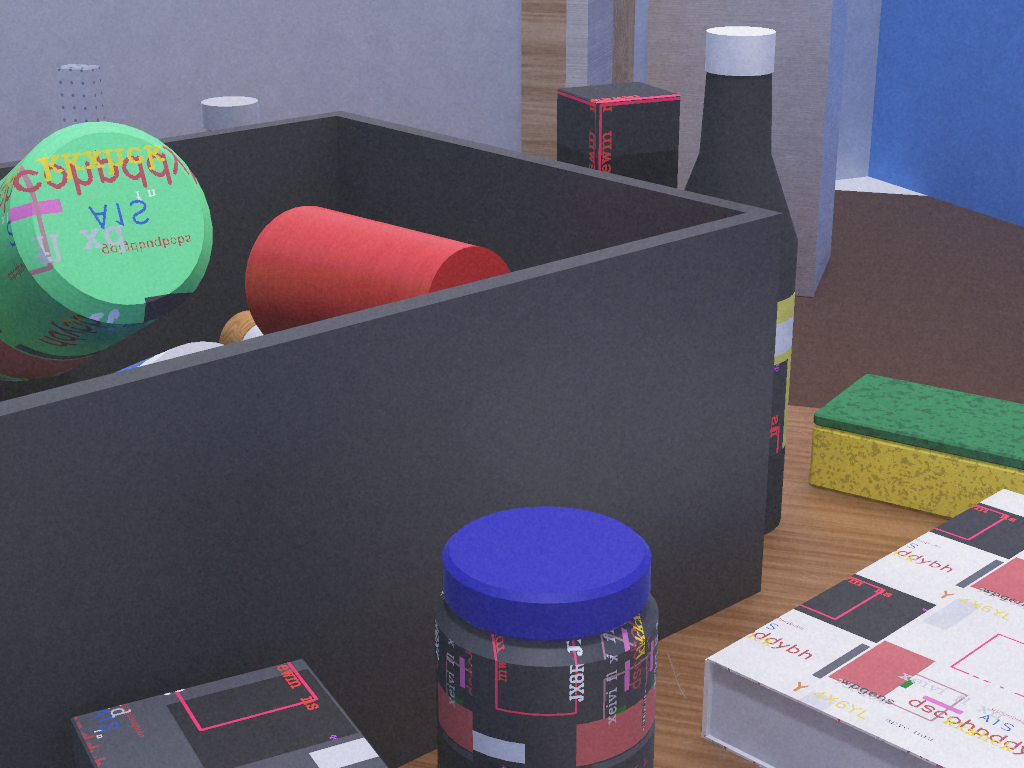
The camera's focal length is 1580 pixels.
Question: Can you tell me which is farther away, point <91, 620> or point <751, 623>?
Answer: point <751, 623>

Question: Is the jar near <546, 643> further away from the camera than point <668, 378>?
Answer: no

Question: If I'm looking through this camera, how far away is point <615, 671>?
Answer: 0.440 m

